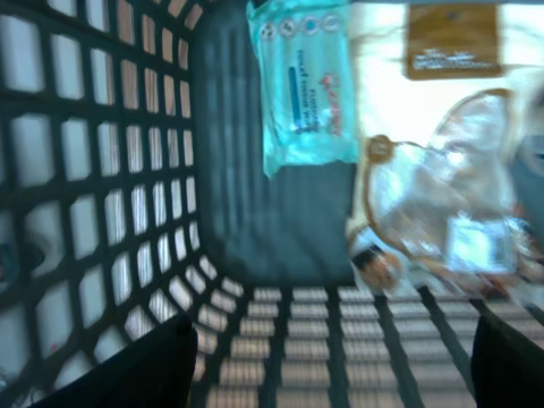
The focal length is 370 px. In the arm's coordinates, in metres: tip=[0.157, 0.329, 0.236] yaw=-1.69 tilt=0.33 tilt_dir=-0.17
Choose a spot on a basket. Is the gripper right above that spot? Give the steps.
Basket: pixel (126, 213)
Going straight down, the gripper lands at: (314, 213)
Offset right in the image ≈ -0.103 m
Offset up in the image ≈ 0.015 m
Image right, in the arm's axes = (cos(yaw), sin(yaw)) = (cos(-1.69), sin(-1.69)) = (-0.119, -0.993)
Image up, in the arm's axes = (-sin(yaw), cos(yaw)) = (0.993, -0.119)
Move = offset right · image right + offset up · image up = -0.103 · (-0.119, -0.993) + 0.015 · (0.993, -0.119) = (0.027, 0.100) m
New position = tip + move = (0.157, 0.329) + (0.027, 0.100) = (0.184, 0.429) m
Length of the move = √(0.027² + 0.100²) = 0.104 m
Lined up (within 0.02 m)? 0.104 ≥ 0.02, so no
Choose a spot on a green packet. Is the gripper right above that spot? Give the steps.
Green packet: pixel (299, 30)
Going straight down, the gripper lands at: (314, 213)
Offset right in the image ≈ -0.011 m
Offset up in the image ≈ 0.137 m
Image right, in the arm's axes = (cos(yaw), sin(yaw)) = (cos(-1.69), sin(-1.69)) = (-0.119, -0.993)
Image up, in the arm's axes = (-sin(yaw), cos(yaw)) = (0.993, -0.119)
Move = offset right · image right + offset up · image up = -0.011 · (-0.119, -0.993) + 0.137 · (0.993, -0.119) = (0.137, -0.005) m
New position = tip + move = (0.157, 0.329) + (0.137, -0.005) = (0.294, 0.324) m
Length of the move = √(0.137² + (-0.005)²) = 0.137 m
Lined up (within 0.02 m)? 0.137 ≥ 0.02, so no
